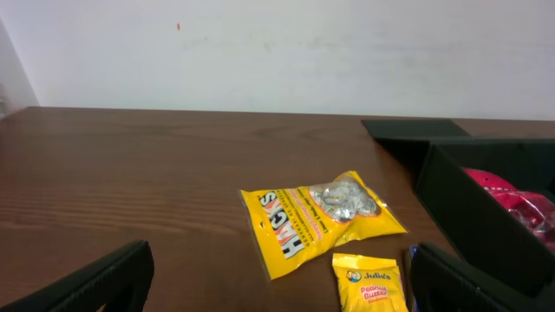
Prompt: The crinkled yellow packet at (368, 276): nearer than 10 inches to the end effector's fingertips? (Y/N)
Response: Y

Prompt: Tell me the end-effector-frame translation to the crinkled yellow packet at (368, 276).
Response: 3.2 inches right / 5.4 inches down / 4.3 inches forward

